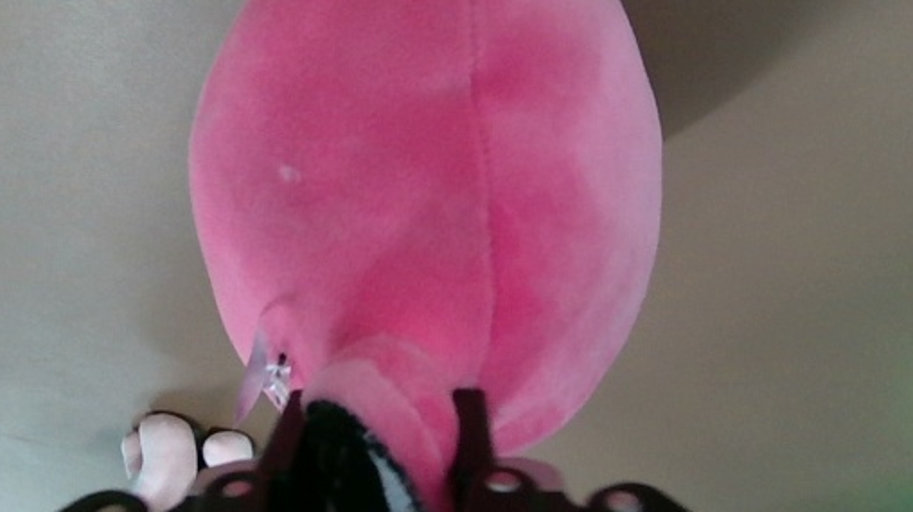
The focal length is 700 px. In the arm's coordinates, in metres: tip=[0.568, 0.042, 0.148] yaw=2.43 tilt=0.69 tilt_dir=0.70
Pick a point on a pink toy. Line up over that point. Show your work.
Pink toy: at (428, 151)
Spot straight below the gripper: (447, 52)
Error right in the image: about 0.006 m (measured in the arm's xy plane; from this camera angle, the point appears left of the landing spot)
Error up in the image: about 0.058 m (measured in the arm's xy plane; from this camera angle, the point appears below the landing spot)
Image right, in the arm's axes = (cos(yaw), sin(yaw)) = (cos(2.43), sin(2.43)) = (-0.757, 0.653)
Image up, in the arm's axes = (-sin(yaw), cos(yaw)) = (-0.653, -0.757)
Move = error right * image right + error up * image up = 0.006 * (-0.757, 0.653) + 0.058 * (-0.653, -0.757) = (-0.042, -0.040) m
Goal = tip + move = (0.568, 0.042) + (-0.042, -0.040) = (0.526, 0.002) m
Length of the move = sqrt((-0.042)^2 + (-0.040)^2) = 0.058 m
Already lined up (within 0.02 m)? 0.058 >= 0.02, so no
